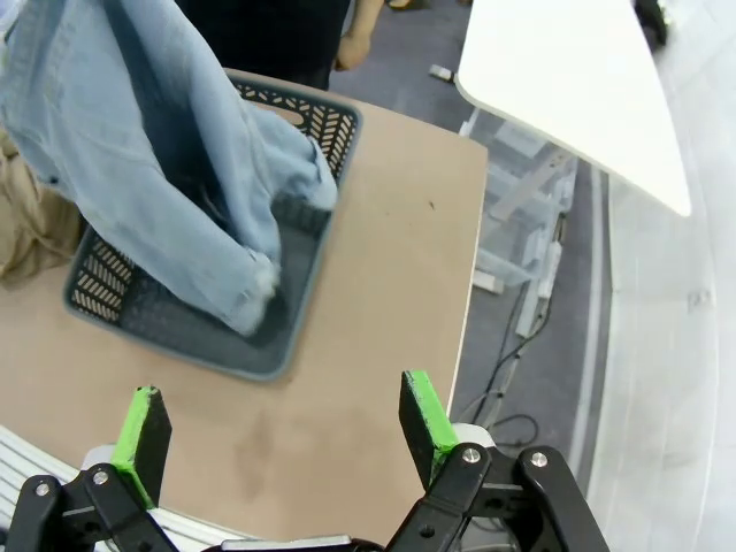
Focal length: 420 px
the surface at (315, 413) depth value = 440 mm
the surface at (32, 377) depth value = 379 mm
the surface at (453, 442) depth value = 104 mm
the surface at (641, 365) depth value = 1252 mm
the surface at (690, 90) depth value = 1217 mm
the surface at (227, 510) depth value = 389 mm
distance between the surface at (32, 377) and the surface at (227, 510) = 285 mm
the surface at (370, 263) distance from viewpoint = 504 mm
